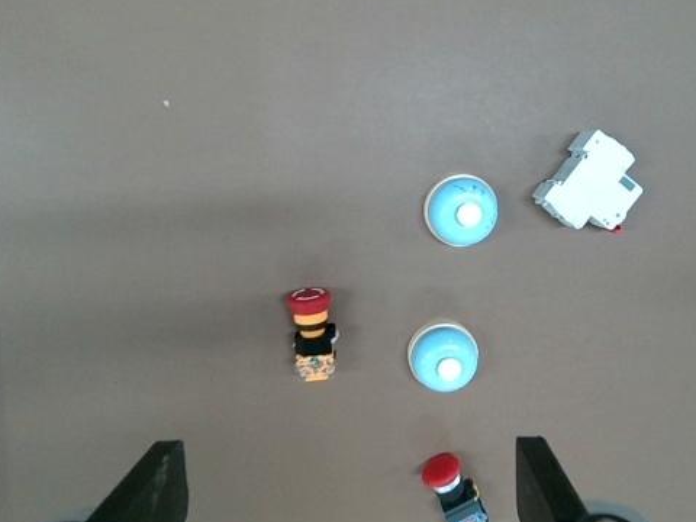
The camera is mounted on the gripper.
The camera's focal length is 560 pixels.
Set the gripper width for the white circuit breaker: how wide is it?
=> 0.068 m
